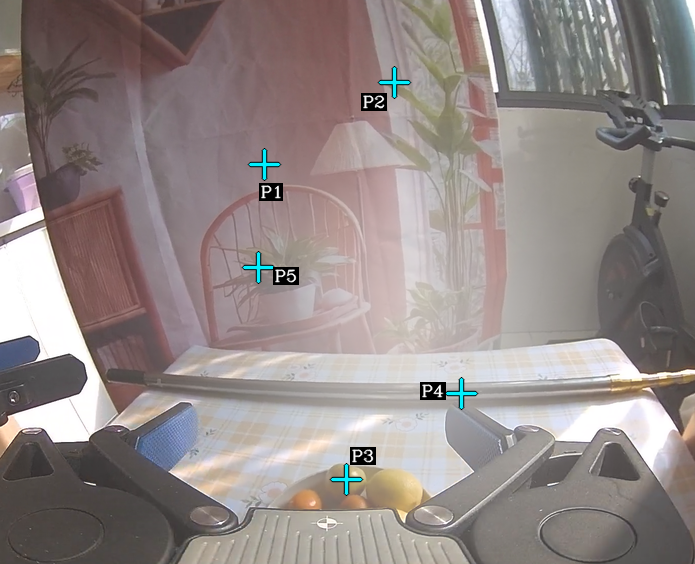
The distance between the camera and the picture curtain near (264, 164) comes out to 81.7 centimetres.
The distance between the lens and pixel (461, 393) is 53.2 centimetres.
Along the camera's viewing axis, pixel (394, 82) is 87.3 centimetres out.
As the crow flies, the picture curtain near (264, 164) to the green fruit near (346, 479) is 67.9 centimetres.
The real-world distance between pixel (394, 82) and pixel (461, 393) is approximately 75.8 centimetres.
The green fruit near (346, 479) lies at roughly 37.7 centimetres from the camera.
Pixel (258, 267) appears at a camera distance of 87.8 centimetres.
